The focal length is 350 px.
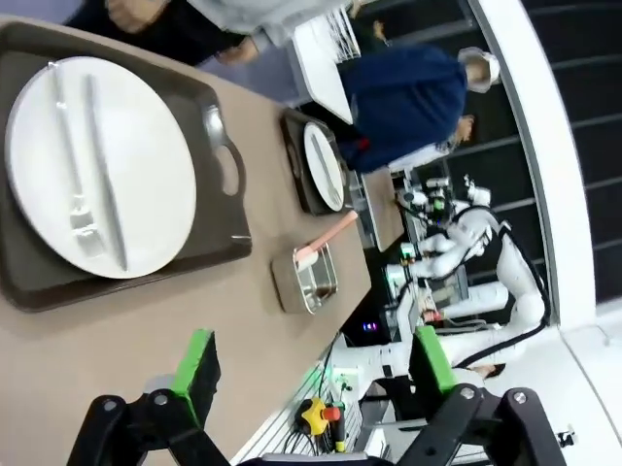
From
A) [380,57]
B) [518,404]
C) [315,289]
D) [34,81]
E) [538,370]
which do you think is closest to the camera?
[518,404]

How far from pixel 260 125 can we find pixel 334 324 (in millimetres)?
500

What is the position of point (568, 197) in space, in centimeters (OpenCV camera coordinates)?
(306.6, -48.4, 339.0)

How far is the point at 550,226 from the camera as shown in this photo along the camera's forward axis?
354.6 centimetres

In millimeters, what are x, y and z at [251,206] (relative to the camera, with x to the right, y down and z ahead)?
(-104, -57, 622)

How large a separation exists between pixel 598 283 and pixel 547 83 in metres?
2.578

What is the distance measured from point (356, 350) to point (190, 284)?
0.804 m

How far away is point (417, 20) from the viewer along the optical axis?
145.49 inches

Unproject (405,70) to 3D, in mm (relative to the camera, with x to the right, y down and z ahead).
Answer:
(518, -907, 1713)

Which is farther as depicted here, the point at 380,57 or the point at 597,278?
the point at 597,278

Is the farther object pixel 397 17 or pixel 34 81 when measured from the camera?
pixel 397 17

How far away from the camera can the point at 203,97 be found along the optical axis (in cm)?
52.2

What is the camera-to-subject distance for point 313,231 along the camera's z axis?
0.859 m

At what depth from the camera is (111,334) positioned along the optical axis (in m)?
0.313

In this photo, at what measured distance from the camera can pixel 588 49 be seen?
9.345 ft

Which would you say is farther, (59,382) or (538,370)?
(538,370)

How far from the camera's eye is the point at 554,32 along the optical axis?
2972 mm

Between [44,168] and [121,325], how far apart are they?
7.03 inches

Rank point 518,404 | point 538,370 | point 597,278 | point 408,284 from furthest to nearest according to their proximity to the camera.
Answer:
point 597,278 → point 538,370 → point 408,284 → point 518,404

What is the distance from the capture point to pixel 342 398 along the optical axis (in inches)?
43.38

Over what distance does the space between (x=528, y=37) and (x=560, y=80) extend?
2.072 feet

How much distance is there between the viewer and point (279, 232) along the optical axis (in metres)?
0.696

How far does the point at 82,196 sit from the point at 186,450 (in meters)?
0.306
